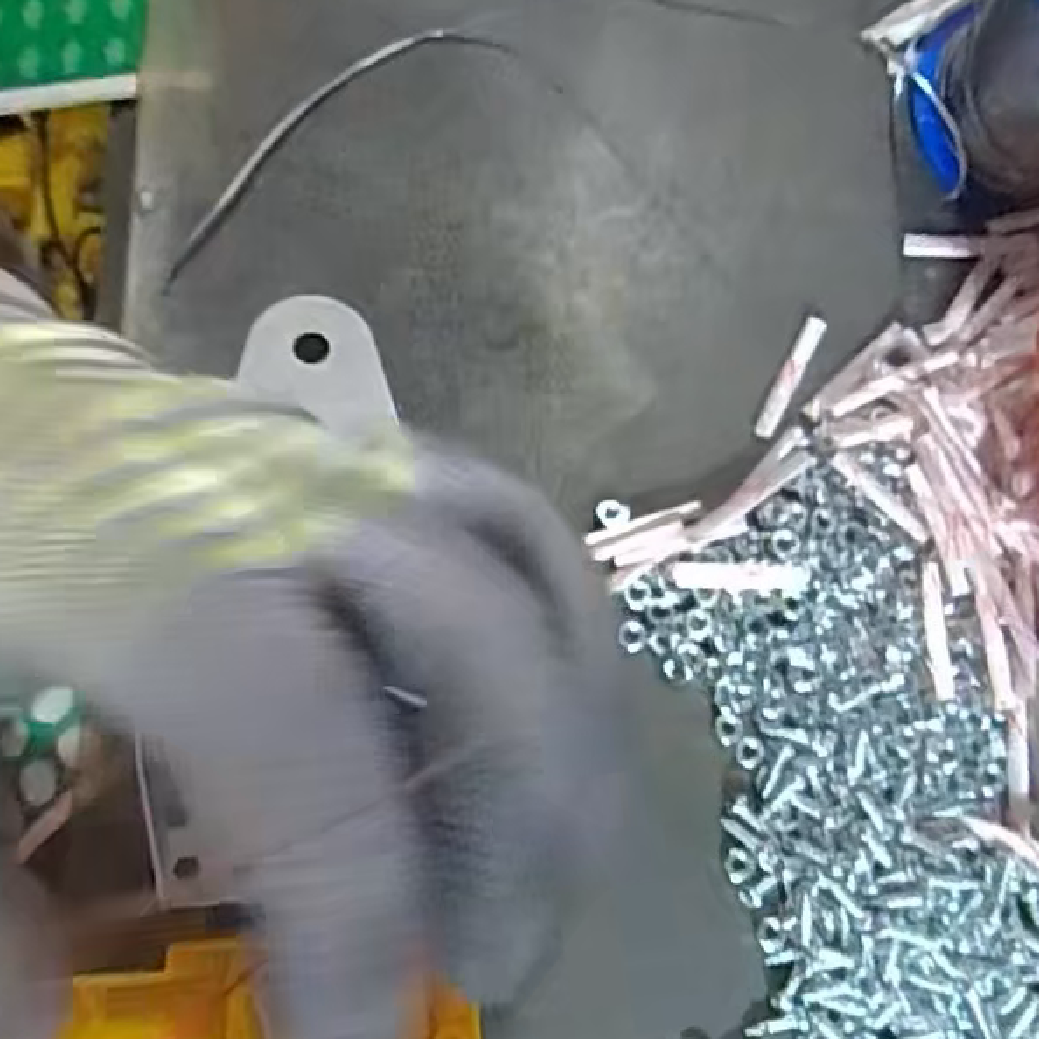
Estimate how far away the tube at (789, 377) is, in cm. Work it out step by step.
Endpoints: (821, 317), (758, 440)
True size ≈ 3.4 cm
Size in the image = √((821 - 758)² + (440 - 317)²) = 138 px
Focal length ≈ 1060 px
Distance = focal length · true size / size in the image = 1060 · 3.4 / 138 = 26.1 cm
